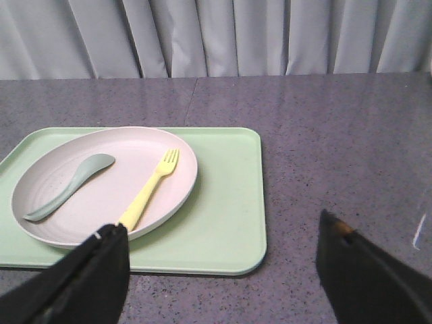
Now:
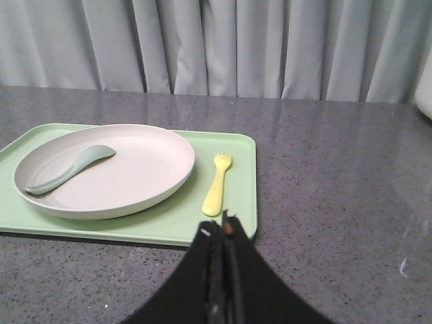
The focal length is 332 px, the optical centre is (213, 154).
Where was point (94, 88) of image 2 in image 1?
[88, 77]
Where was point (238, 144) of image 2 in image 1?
[242, 139]
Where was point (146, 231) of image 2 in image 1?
[152, 257]
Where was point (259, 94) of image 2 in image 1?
[262, 72]
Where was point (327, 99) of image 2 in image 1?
[335, 72]
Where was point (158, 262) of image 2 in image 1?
[166, 293]
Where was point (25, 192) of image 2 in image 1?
[25, 220]
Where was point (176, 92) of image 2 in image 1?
[174, 76]
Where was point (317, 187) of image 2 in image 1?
[328, 188]
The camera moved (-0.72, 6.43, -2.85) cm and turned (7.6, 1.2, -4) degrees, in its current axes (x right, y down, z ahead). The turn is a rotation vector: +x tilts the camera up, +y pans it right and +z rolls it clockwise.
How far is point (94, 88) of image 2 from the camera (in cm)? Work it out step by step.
Same point in image 1: (88, 77)
Lens distortion: small
With the camera's turn undone = (88, 77) rotated by (-7.6, -1.2, 4) degrees = (87, 113)
Parallax in y = 113 - 88 = 25 px
Pixels from centre = 113 - 154 = -41 px
Depth = (focal length * move down - pixels from centre * move ahead) / parallax = (332 * 6.43 - (-41) * (-2.85)) / 25 = (2134.76 - 116.85) / 25 = 2017.91 / 25 = 80.7 cm
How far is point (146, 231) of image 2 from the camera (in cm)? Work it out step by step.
Same point in image 1: (152, 257)
Lens distortion: small
With the camera's turn undone = (152, 257) rotated by (-7.6, -1.2, 4) degrees = (132, 303)
Parallax in y = 303 - 231 = 72 px
Pixels from centre = 303 - 154 = 149 px
Depth = (focal length * move down - pixels from centre * move ahead) / parallax = (332 * 6.43 - 149 * (-2.85)) / 72 = (2134.76 - (-424.65)) / 72 = 2559.41 / 72 = 35.5 cm
